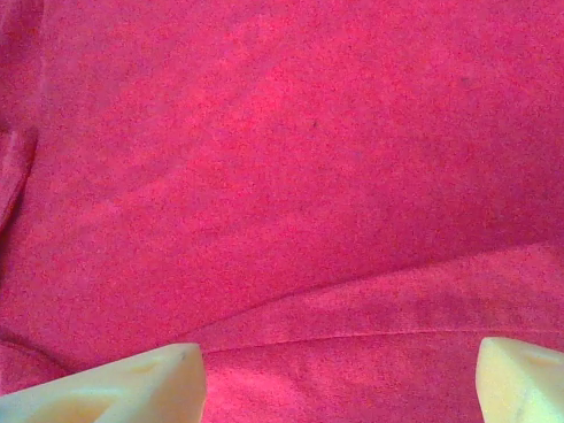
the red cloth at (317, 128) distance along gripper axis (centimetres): 11.1
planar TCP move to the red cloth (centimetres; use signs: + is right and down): -0.8, -1.6
